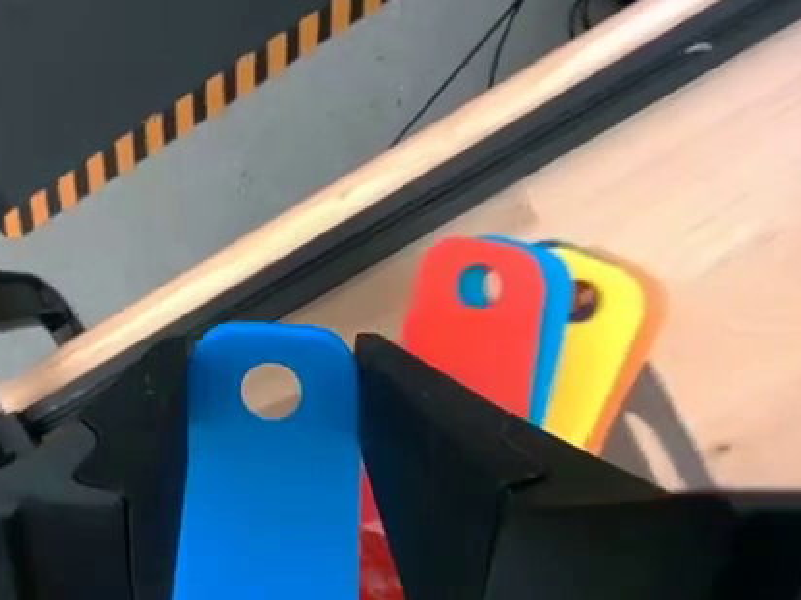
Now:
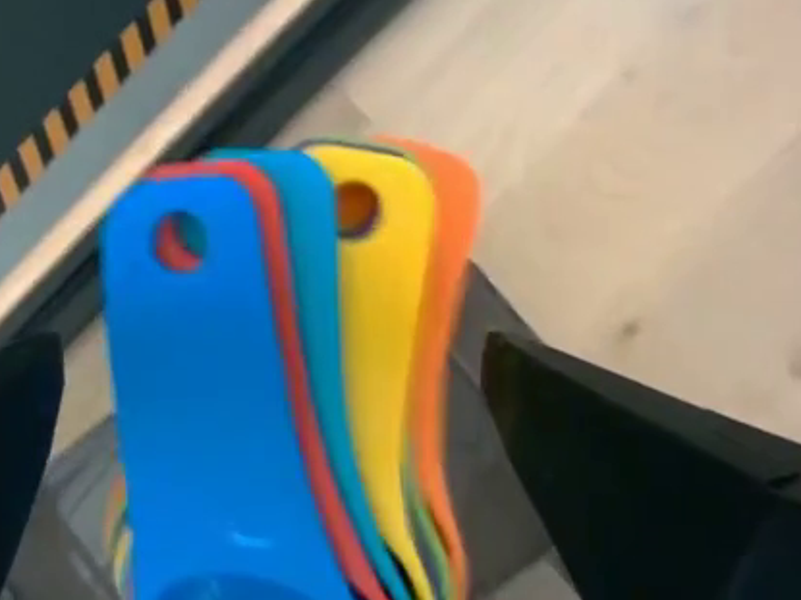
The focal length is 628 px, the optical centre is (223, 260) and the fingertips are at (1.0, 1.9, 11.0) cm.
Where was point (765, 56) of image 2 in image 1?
out of view
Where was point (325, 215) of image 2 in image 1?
[565, 298]
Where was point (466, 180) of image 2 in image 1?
[663, 298]
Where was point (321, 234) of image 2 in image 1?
[561, 311]
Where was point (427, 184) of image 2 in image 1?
[640, 294]
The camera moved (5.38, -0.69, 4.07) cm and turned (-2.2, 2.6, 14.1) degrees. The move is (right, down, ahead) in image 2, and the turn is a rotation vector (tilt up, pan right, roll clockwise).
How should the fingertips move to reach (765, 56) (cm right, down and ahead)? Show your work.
In image 1: out of view, so can't triangulate
Estimated depth ≈ 18.0 cm
Right of the camera ≈ 15.8 cm
Down from the camera ≈ -5.9 cm
Offset = (right, down, depth) - fingertips = (15.8, -5.9, 18.0) - (1.0, 1.9, 11.0) = (14.8, -7.8, 7.0) cm
Between the fingers? no
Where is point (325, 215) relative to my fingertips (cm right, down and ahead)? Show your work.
In image 1: (565, 298)
Lens distortion: small
Without the rotation = (565, 298) rotated by (2.2, -2.6, -14.1) degrees = (526, 194)
Disparity in x = 526 - 325 = 201 px
Pixels from centre = 526 - 223 = 303 px
Depth = (focal length * move right - pixels from centre * move ahead) / disparity = (628 * 5.38 - 303 * 4.07) / 201 = (3378.64 - 1233.21) / 201 = 2145.43 / 201 = 10.7 cm
Right of the camera = (x - centre x) * depth / focal length = (325 - 223) * 10.7 / 628 = 1.7 cm
Down from the camera = (y - centre y) * depth / focal length = (215 - 260) * 10.7 / 628 = -0.8 cm
Offset = (right, down, depth) - fingertips = (1.7, -0.8, 10.7) - (1.0, 1.9, 11.0) = (0.7, -2.7, -0.3) cm
Between the fingers? no
